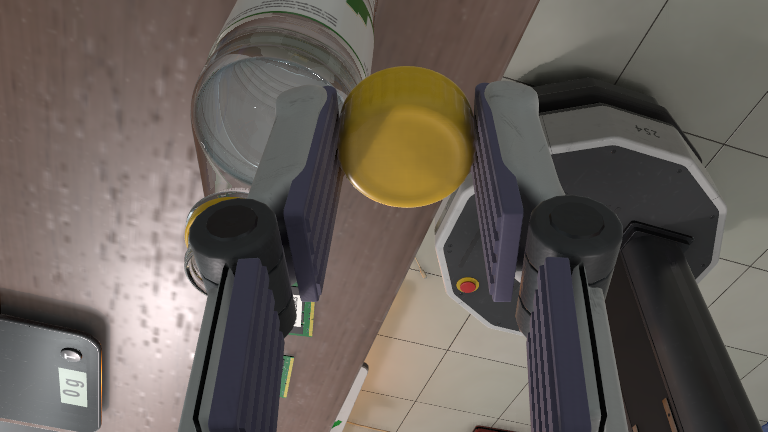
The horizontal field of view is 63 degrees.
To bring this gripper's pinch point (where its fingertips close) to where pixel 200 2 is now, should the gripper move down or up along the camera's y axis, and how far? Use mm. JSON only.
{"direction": "up", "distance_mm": 107}

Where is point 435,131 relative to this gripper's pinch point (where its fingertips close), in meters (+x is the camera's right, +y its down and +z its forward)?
(0.006, -0.007, -0.004)

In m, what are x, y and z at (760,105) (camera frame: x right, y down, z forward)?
(0.781, -0.229, 1.290)

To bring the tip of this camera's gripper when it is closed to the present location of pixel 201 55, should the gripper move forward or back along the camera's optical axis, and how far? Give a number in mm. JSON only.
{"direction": "forward", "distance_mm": 228}

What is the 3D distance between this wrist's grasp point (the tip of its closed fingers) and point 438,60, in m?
0.239

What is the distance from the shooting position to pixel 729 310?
171.3 centimetres

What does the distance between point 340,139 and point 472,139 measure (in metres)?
0.029

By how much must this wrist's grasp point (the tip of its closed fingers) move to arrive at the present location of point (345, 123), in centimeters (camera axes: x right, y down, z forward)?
(-1.3, -0.9, -0.2)

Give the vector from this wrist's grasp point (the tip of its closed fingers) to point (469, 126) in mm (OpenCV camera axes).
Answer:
(14, -8, -3)

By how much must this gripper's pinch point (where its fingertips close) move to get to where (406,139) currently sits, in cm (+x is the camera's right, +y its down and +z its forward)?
(0.0, -0.6, -0.2)

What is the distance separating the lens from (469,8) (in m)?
0.339

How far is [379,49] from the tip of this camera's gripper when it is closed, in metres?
0.237

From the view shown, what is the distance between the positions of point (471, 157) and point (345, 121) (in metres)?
0.029

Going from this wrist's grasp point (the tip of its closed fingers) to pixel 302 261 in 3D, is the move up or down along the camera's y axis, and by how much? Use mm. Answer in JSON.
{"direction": "down", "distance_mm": 19}

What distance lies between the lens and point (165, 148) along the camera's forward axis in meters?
0.410

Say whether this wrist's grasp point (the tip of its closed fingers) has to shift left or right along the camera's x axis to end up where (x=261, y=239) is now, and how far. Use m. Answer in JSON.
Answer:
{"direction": "left", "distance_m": 0.025}

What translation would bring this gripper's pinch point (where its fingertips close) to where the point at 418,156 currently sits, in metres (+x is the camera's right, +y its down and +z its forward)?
(0.003, -0.002, 0.001)

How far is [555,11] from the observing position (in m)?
1.176

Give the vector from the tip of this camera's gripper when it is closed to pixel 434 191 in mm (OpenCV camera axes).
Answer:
(7, 5, 7)

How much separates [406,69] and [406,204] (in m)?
0.031
